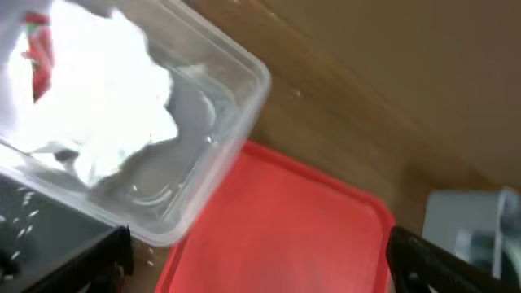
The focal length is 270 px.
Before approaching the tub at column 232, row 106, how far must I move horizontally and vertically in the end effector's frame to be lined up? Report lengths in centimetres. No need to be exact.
Move 4 cm left and 3 cm down.
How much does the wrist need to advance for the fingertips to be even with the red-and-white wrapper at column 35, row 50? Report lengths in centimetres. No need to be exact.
Something like 20 cm.
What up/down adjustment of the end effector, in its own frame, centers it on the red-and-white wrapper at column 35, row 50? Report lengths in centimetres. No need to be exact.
It's 5 cm up.
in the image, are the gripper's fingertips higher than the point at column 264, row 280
Yes.
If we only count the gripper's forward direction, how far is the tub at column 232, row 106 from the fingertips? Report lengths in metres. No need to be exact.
Around 0.25 m to go.
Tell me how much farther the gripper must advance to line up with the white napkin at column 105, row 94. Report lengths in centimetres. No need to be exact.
19 cm from the fingertips.
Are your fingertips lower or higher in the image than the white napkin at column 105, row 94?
The fingertips are lower in the image.
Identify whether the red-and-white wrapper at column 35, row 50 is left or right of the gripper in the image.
Left.
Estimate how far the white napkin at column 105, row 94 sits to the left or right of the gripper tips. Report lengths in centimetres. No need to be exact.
That's 16 cm left.
